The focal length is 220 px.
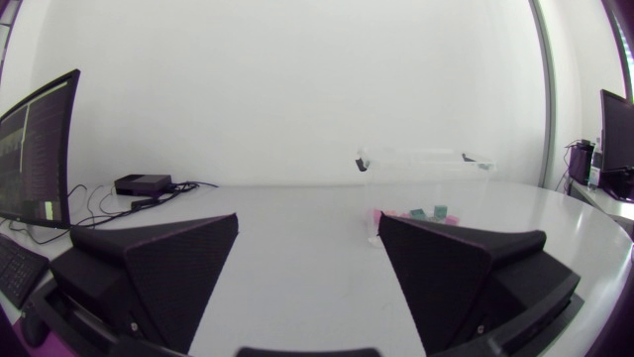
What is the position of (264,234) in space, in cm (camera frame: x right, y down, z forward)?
(-9.7, 16.1, 47.2)

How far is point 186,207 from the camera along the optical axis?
595mm

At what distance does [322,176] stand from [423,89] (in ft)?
1.67

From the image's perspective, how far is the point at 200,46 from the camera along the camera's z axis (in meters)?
0.69

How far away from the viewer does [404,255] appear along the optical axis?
77 mm

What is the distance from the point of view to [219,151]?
30.67 inches

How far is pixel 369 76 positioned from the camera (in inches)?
28.94

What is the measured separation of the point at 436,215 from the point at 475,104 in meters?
0.72

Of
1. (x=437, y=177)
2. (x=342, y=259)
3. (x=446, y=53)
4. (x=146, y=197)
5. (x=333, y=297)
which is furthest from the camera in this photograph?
(x=446, y=53)

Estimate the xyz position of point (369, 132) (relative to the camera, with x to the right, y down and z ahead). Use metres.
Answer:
(0.218, -0.105, 0.776)

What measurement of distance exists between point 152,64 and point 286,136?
2.130 ft

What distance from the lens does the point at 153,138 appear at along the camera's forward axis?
29.92 inches

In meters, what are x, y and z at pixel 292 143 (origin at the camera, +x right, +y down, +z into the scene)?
(-0.052, -0.064, 0.779)

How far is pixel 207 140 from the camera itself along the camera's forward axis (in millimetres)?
769

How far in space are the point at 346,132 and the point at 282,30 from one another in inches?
17.00

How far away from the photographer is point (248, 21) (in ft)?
2.24

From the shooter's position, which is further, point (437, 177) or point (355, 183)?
point (355, 183)

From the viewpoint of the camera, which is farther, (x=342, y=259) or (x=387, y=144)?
(x=387, y=144)

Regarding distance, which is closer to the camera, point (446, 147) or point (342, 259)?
point (342, 259)

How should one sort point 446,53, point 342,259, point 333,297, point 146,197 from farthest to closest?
point 446,53
point 146,197
point 342,259
point 333,297

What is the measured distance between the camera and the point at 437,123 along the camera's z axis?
0.77 meters

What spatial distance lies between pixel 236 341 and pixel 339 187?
2.077 ft

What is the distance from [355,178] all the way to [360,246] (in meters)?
0.41
